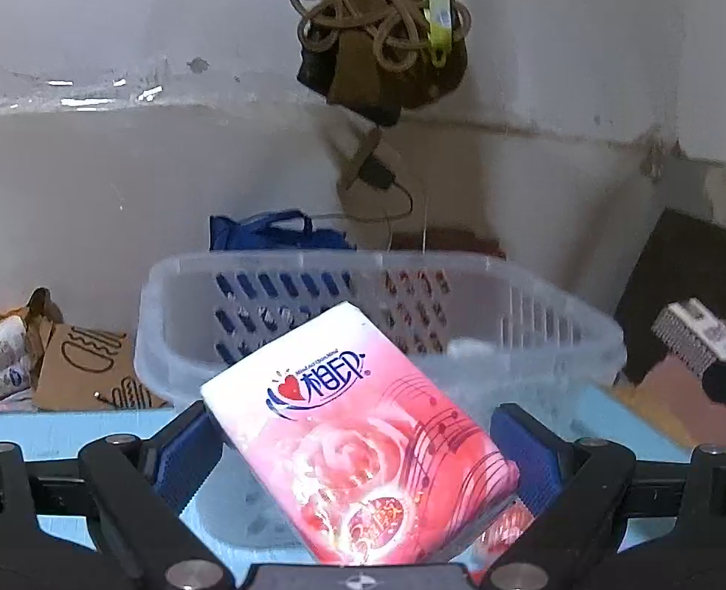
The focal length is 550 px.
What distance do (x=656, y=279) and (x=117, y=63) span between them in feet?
4.327

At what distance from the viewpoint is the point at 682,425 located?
83.6 cm

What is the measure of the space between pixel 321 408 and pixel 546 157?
1.197 metres

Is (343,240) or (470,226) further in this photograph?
(470,226)

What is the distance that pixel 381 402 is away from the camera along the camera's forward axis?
13.8cm

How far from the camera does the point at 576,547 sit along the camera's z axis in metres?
0.066

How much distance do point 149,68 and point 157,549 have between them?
1.016 meters

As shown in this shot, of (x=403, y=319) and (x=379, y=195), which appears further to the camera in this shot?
(x=379, y=195)

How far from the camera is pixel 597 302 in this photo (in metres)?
1.383

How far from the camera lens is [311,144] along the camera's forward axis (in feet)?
3.410

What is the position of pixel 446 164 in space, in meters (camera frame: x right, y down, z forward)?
(0.178, -0.275, 1.133)

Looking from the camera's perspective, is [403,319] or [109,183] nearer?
[403,319]

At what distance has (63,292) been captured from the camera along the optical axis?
97.8cm

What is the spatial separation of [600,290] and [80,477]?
1455 mm

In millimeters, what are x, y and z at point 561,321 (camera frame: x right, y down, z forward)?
(143, 20, 377)

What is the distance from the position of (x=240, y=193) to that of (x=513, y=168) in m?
0.603

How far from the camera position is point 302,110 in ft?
3.317

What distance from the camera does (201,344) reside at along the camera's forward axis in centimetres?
38.7

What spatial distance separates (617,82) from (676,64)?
9.51 inches

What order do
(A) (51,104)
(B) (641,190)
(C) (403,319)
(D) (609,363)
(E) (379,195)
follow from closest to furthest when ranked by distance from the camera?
(D) (609,363) → (C) (403,319) → (A) (51,104) → (E) (379,195) → (B) (641,190)

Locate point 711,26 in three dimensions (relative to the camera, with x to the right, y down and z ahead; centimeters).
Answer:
(91.8, -69.7, 110.0)

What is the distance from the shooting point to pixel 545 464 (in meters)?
0.113

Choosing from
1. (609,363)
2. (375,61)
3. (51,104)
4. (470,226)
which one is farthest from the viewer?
(470,226)
